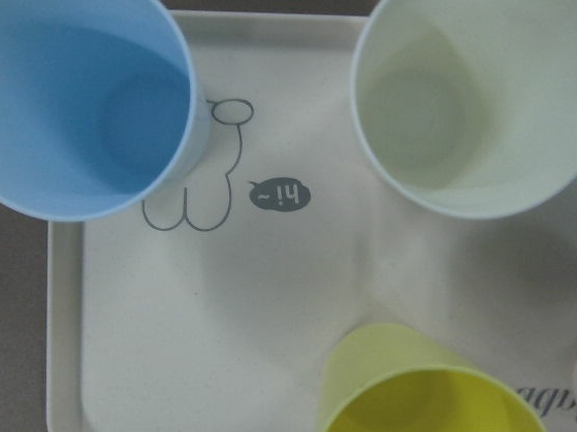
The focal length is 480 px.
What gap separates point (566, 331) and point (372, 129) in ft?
0.43

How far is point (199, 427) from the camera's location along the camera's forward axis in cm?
22.8

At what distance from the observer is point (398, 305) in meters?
0.22

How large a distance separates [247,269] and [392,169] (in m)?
0.08

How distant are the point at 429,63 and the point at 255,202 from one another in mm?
99

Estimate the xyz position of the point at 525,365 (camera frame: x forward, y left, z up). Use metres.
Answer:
(0.225, -0.111, -0.070)

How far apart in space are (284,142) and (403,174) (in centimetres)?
5.5

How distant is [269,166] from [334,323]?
0.08 m

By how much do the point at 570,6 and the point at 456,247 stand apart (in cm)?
11.2

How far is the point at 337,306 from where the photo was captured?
0.733 ft

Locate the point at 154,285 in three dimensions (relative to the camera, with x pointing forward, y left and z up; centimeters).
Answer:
(22.3, 6.2, -3.2)

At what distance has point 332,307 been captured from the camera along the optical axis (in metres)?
0.22

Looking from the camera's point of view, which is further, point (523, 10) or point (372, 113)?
point (372, 113)

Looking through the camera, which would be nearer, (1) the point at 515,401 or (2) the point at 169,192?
(1) the point at 515,401

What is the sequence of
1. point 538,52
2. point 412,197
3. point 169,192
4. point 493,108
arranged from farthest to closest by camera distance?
point 169,192, point 493,108, point 538,52, point 412,197

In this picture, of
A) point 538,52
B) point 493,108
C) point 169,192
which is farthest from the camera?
point 169,192

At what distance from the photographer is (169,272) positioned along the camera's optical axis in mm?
223

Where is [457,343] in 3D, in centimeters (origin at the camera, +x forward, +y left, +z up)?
(22.5, -7.9, -6.0)

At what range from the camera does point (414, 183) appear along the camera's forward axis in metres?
0.22

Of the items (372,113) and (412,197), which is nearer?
(412,197)

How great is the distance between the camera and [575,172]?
0.440 feet

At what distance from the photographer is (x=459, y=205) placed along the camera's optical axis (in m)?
0.15

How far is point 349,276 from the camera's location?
0.22 metres
